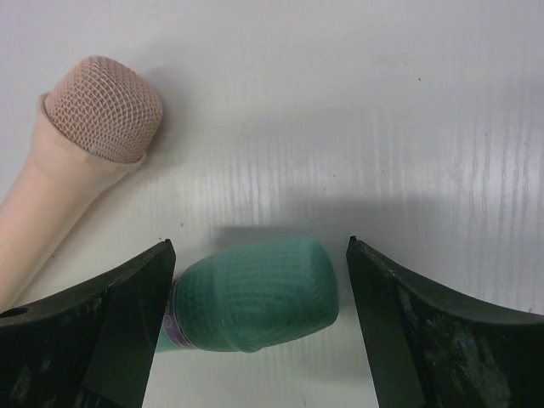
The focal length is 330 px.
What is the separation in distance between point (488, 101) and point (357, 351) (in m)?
0.121

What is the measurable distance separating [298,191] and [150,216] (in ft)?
0.272

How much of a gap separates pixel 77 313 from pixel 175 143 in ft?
0.363

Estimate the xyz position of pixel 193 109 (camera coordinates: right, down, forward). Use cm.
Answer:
(-4.1, -4.9, 16.8)

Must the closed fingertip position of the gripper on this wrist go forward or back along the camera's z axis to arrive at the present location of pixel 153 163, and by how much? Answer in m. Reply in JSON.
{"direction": "forward", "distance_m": 0.028}

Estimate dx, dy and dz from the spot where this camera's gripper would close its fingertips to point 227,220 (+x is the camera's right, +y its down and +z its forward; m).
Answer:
(-0.017, -0.012, 0.019)

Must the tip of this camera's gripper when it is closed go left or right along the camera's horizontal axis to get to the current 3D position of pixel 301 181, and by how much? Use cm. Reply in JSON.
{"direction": "right", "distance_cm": 1.9}

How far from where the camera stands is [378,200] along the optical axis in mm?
146

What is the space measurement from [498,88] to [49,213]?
0.676ft

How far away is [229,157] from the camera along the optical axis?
16.4cm

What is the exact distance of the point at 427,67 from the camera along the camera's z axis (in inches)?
5.34

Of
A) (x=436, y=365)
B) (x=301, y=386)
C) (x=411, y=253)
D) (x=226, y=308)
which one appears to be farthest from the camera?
(x=301, y=386)

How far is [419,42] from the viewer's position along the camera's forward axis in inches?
5.34

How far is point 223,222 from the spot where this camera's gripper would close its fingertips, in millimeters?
30

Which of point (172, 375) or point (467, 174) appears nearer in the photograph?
point (467, 174)

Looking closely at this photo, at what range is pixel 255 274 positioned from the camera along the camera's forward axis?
4.84 inches

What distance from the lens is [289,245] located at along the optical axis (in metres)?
0.128

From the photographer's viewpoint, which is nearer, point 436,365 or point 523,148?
point 436,365

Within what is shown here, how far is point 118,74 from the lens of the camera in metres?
0.142

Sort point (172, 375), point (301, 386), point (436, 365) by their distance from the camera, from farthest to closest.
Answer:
point (172, 375)
point (301, 386)
point (436, 365)

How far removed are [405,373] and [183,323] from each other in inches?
3.29

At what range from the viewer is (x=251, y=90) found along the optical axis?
0.158m

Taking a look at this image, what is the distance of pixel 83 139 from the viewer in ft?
0.451

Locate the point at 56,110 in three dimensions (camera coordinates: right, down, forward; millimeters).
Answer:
(-89, -39, 135)

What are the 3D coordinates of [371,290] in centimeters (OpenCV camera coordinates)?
(3.4, 3.0, 11.7)

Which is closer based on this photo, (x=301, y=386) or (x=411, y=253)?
(x=411, y=253)

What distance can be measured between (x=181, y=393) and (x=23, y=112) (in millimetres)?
191
